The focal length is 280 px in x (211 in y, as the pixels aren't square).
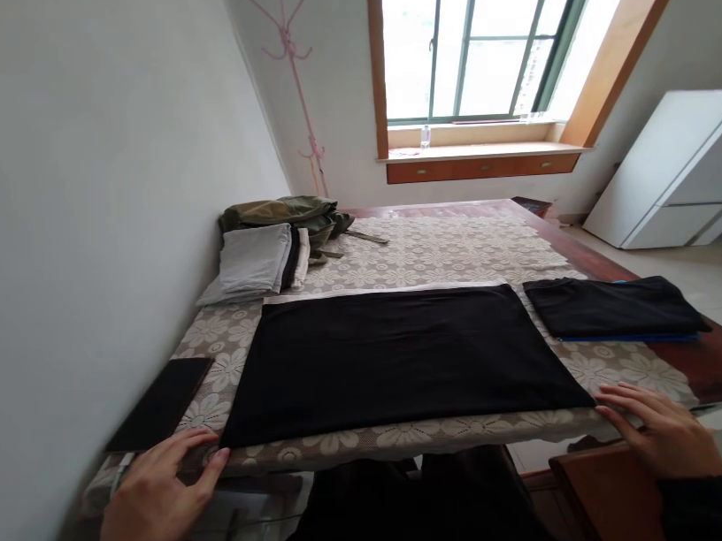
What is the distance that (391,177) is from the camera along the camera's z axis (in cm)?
204.2

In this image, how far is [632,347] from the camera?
1.431ft

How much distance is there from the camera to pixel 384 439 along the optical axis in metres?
0.356

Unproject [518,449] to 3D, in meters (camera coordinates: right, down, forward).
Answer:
(0.609, 0.920, 0.971)

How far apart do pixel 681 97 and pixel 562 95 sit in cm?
110.0

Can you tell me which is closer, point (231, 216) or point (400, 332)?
point (400, 332)

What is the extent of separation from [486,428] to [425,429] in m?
0.084

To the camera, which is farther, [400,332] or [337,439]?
[400,332]

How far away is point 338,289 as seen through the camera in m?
0.661

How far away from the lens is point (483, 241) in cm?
79.8

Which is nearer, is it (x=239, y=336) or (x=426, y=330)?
(x=426, y=330)

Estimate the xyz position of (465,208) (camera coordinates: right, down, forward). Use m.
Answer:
(0.415, -0.326, 1.064)

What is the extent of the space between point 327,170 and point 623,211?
2221mm

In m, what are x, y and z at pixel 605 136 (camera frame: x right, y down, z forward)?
(1.780, -1.290, 1.881)

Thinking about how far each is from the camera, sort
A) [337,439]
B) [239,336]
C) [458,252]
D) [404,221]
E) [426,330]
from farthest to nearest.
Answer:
[404,221] → [458,252] → [239,336] → [426,330] → [337,439]

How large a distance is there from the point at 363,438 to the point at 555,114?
3164 mm

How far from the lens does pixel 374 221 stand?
3.250 ft

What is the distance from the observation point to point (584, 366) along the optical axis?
412 mm

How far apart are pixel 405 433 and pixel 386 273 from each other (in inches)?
17.26

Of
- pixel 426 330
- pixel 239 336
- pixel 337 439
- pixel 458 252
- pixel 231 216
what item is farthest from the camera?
pixel 231 216

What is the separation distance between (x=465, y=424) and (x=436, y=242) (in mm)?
610

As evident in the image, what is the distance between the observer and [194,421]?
42.1cm

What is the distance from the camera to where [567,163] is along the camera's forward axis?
2114mm
